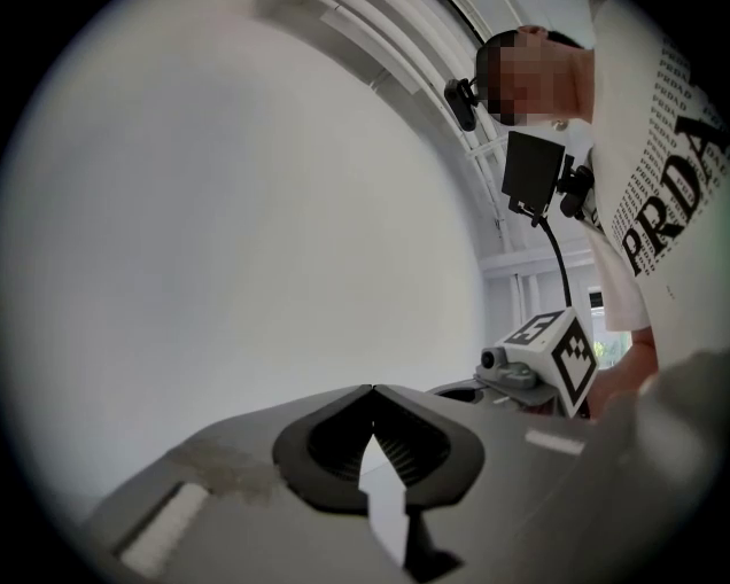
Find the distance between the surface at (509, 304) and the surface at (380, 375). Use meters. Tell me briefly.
The surface at (380, 375) lies at a distance from the surface at (509, 304) of about 1.872 metres.
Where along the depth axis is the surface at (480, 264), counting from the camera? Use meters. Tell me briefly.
The z-distance from the camera to the surface at (480, 264) is 1.608 metres.
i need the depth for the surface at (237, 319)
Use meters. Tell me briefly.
Along the camera's viewing axis, the surface at (237, 319) is 0.288 metres out.
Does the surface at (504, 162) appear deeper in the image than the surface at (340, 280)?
yep
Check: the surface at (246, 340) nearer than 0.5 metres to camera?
yep
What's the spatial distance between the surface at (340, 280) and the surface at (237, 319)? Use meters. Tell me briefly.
The straight-line distance between the surface at (340, 280) and the surface at (237, 319) is 0.265 metres.
